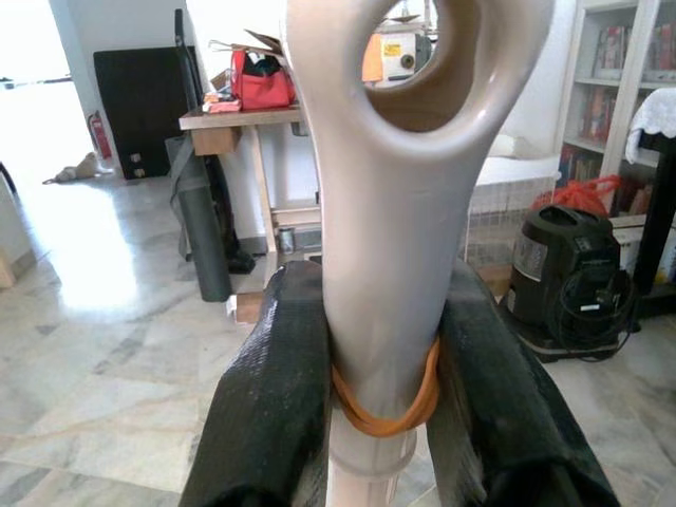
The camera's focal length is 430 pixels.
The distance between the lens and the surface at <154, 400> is 116 cm.
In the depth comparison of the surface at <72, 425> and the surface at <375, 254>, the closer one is the surface at <375, 254>.
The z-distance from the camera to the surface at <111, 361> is 131 cm.
